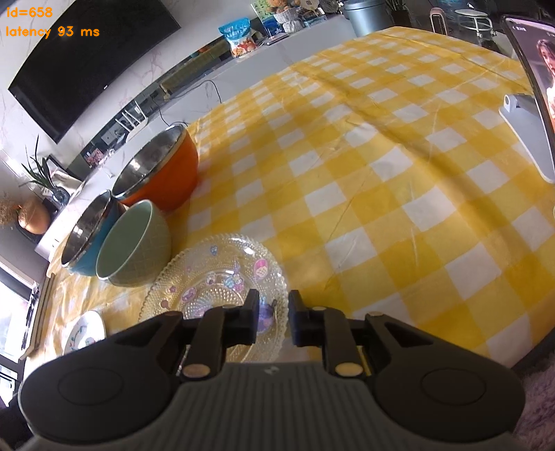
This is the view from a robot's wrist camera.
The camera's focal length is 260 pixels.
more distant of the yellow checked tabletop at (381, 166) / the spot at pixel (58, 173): The spot at pixel (58, 173).
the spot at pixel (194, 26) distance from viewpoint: 116.0 cm.
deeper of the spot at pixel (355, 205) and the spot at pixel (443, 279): The spot at pixel (355, 205).
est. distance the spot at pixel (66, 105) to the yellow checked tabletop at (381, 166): 192.5 cm.
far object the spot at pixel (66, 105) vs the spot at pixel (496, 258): The spot at pixel (66, 105).
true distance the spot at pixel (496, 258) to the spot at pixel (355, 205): 11.1 cm.
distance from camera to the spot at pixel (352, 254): 16.7 cm.
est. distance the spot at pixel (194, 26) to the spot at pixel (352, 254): 171.0 cm.
